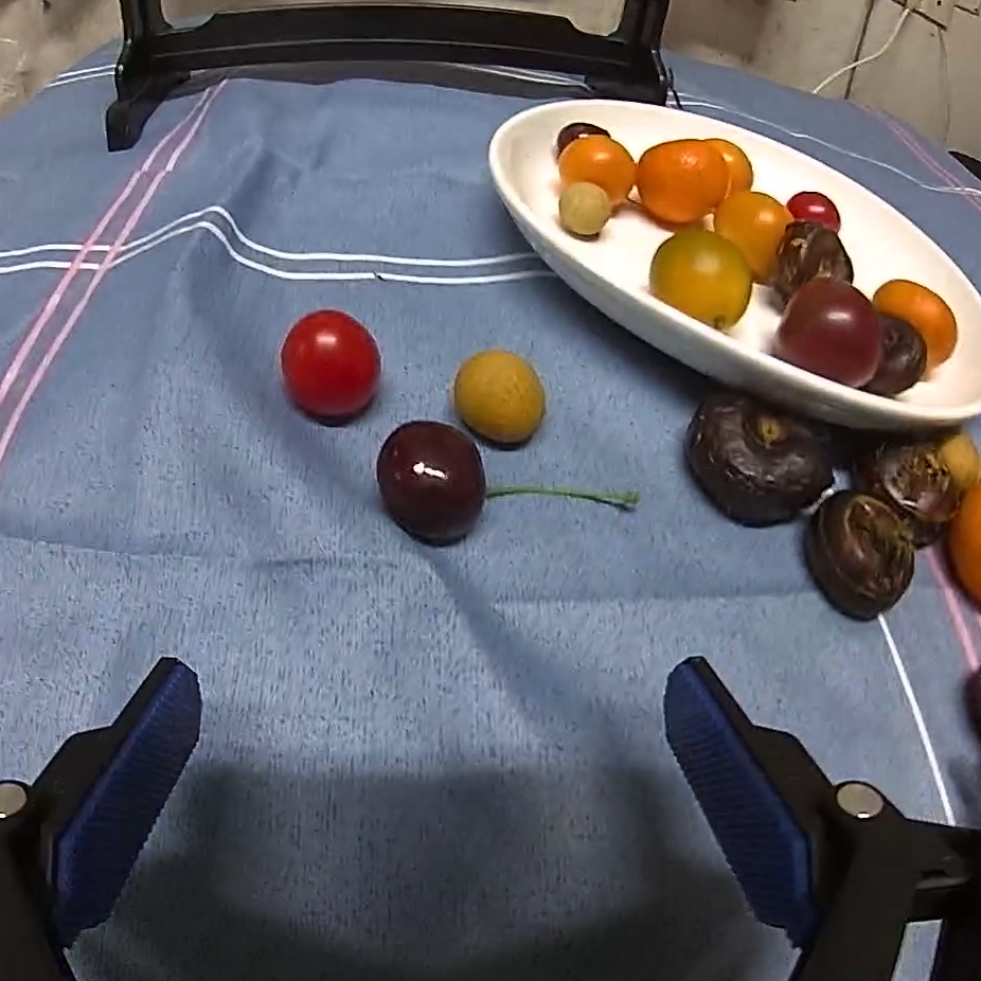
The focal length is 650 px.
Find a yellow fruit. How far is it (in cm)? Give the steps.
Position in the image: (499, 393)
Endpoints: (455, 378), (544, 414)
Size in the image = sqrt((544 - 455)**2 + (414 - 378)**2) = 96 px
Physical size ~ 2.7 cm
Distance from the camera = focal length * physical size / size in the image = 650 * 2.7 / 96 = 18.3 cm
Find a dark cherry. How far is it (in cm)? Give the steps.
Position in the image: (428, 465)
Endpoints: (430, 422), (430, 542)
Size in the image = 542 - 422 = 120 px
Physical size ~ 3.0 cm
Distance from the camera = focal length * physical size / size in the image = 650 * 3.0 / 120 = 16.2 cm
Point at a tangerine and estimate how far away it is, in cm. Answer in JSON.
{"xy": [593, 159], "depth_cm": 24.8}
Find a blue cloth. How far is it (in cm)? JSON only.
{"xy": [434, 914], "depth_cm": 11.1}
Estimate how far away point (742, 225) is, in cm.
23.4
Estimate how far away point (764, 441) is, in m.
0.173
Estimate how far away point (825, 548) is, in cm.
16.1
